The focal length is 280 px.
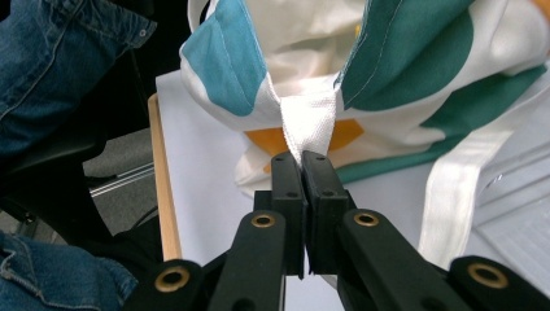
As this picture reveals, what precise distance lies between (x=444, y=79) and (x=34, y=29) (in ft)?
1.32

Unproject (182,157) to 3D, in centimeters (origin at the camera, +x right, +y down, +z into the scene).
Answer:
(-10.9, 0.3, 33.4)

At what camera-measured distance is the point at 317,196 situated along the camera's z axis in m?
0.08

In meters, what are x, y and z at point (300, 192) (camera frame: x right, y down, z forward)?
(0.007, 0.011, 0.081)

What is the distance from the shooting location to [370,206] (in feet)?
0.81

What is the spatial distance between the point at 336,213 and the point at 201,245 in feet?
0.65

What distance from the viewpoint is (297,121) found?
121mm

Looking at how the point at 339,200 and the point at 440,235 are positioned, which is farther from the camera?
the point at 440,235

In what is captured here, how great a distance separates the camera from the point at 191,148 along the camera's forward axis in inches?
13.49

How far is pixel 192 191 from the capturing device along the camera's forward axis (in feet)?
0.96

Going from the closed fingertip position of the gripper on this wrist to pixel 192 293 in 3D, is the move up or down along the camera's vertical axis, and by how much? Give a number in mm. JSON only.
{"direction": "down", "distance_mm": 19}

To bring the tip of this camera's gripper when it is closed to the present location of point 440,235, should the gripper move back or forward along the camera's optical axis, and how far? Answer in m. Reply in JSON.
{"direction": "forward", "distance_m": 0.098}

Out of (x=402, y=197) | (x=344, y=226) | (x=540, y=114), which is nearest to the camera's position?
(x=344, y=226)

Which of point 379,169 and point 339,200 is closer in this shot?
point 339,200

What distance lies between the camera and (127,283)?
0.999ft

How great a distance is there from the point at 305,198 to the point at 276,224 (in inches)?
0.76

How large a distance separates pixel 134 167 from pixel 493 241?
1473 millimetres

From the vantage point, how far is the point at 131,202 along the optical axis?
1.23 metres

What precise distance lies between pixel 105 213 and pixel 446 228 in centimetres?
132.8

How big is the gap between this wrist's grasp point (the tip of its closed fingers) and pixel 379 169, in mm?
174

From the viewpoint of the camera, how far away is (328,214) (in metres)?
0.08

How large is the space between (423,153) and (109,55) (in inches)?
15.03

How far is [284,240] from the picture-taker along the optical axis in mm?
63

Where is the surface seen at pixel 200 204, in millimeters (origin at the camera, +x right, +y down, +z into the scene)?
(-73, 48, 279)

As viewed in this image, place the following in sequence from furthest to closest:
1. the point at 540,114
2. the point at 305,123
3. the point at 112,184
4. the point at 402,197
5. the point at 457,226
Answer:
the point at 112,184 > the point at 540,114 > the point at 402,197 > the point at 457,226 > the point at 305,123

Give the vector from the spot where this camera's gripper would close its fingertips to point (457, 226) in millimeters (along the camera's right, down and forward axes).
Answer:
(126, 46, 94)
